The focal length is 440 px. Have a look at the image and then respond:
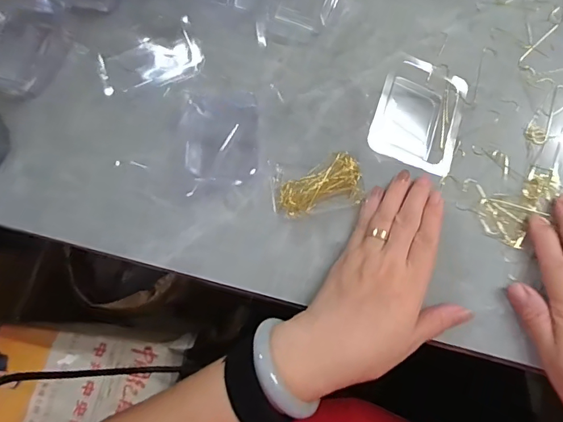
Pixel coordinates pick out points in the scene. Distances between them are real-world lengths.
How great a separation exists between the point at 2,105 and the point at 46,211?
0.13 metres

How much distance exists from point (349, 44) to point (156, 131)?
19.5 cm

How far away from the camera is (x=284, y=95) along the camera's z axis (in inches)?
15.95

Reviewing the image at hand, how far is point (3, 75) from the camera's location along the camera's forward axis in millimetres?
476

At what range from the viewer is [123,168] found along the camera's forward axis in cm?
42.3

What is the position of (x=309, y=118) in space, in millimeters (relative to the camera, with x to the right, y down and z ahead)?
(28, -85, 400)

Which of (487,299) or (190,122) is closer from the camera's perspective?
(487,299)

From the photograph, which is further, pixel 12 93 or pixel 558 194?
pixel 12 93

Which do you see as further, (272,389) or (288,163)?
(288,163)

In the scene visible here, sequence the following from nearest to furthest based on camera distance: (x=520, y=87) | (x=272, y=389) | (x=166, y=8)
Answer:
(x=272, y=389), (x=520, y=87), (x=166, y=8)

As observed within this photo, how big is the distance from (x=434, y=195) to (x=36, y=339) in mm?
628

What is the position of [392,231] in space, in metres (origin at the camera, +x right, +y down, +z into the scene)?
(0.087, 0.015, 0.337)

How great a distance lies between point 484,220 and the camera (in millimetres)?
346

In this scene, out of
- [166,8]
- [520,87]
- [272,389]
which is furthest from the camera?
[166,8]

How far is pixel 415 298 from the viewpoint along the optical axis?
1.030ft

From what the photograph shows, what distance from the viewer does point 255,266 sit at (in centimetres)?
39.0

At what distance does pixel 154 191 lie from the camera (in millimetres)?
416

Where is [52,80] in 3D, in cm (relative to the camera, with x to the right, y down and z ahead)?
(-21.4, -13.0, 47.0)

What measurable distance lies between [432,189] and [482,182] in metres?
0.05

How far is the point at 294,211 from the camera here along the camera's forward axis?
1.237ft

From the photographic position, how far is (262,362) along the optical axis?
315 mm

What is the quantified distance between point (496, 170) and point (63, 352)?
636 mm

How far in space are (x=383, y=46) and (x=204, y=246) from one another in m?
0.24
